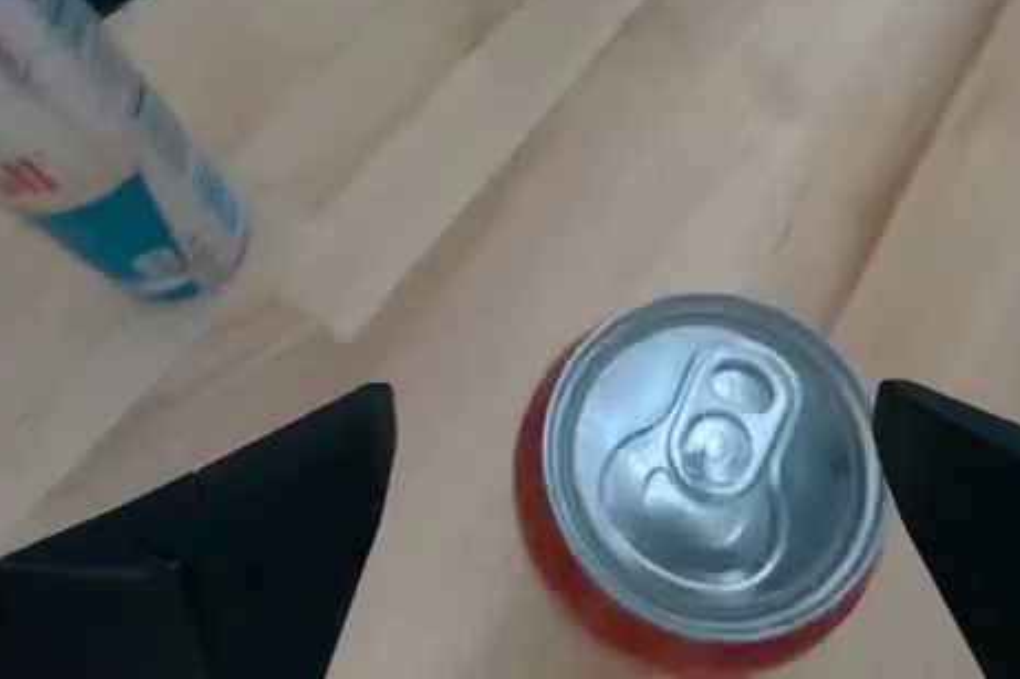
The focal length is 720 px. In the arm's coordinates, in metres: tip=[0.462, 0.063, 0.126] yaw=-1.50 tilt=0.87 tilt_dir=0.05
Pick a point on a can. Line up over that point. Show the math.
Can: at (9, 85)
Where the gripper would land: (642, 419)
Offset right in the image ≈ -0.141 m
Offset up in the image ≈ 0.083 m
Image right, in the arm's axes = (cos(yaw), sin(yaw)) = (cos(-1.50), sin(-1.50)) = (0.071, -0.997)
Image up, in the arm's axes = (-sin(yaw), cos(yaw)) = (0.997, 0.071)
Move = offset right · image right + offset up · image up = -0.141 · (0.071, -0.997) + 0.083 · (0.997, 0.071) = (0.073, 0.146) m
Target = tip + move = (0.462, 0.063) + (0.073, 0.146) = (0.535, 0.209) m
Length of the move = √(0.073² + 0.146²) = 0.163 m
Lined up already (within 0.02 m)? 0.163 ≥ 0.02, so no
